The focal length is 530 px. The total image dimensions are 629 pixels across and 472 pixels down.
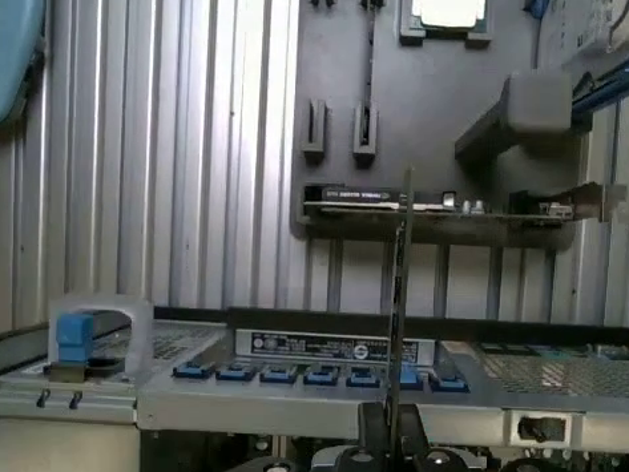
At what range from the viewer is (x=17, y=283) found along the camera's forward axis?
0.406 meters

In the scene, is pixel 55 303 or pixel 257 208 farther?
pixel 257 208

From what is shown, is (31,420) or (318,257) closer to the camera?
(31,420)

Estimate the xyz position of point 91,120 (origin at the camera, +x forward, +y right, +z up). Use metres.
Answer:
(0.402, -0.165, 0.085)

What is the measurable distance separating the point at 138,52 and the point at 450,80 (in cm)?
22.8

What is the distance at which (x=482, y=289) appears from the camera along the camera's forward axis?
0.381 meters

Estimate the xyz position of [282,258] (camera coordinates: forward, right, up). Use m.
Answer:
(0.394, -0.023, -0.017)

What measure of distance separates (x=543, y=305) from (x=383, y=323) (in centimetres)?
12.1

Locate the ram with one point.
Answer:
(398, 293)

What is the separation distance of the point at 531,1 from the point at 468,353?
24.5 cm

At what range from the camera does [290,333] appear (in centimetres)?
37.5

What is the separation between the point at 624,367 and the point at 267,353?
0.765ft

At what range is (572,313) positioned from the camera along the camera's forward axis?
375mm

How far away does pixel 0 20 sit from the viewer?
1.206 ft

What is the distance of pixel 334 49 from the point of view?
1.254ft

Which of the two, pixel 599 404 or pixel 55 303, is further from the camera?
pixel 55 303

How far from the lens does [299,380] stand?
24.7 centimetres

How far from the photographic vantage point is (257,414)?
0.220 m
